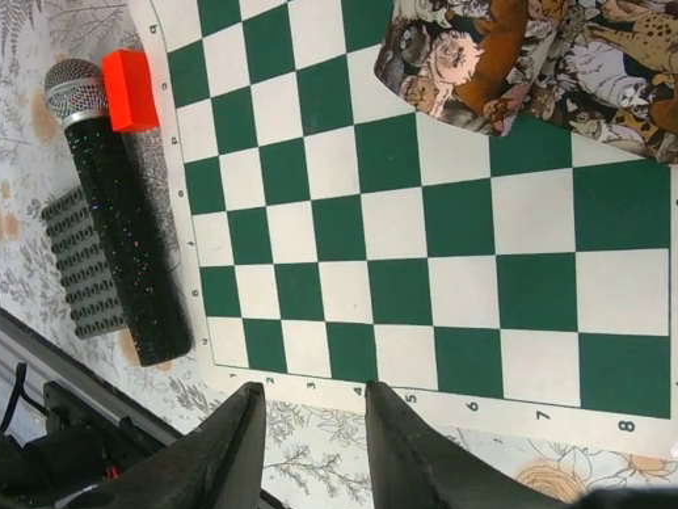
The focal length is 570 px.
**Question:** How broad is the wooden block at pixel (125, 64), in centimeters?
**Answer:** About 3.0 centimeters.

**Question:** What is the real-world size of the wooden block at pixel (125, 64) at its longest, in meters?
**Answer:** Somewhere around 0.054 meters.

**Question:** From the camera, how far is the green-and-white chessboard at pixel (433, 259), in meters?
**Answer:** The green-and-white chessboard at pixel (433, 259) sits about 0.298 meters away.

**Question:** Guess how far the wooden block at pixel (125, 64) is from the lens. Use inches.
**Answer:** Somewhere near 15.3 inches.

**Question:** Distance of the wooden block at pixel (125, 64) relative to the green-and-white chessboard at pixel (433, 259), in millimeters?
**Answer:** Somewhere around 257 millimeters.

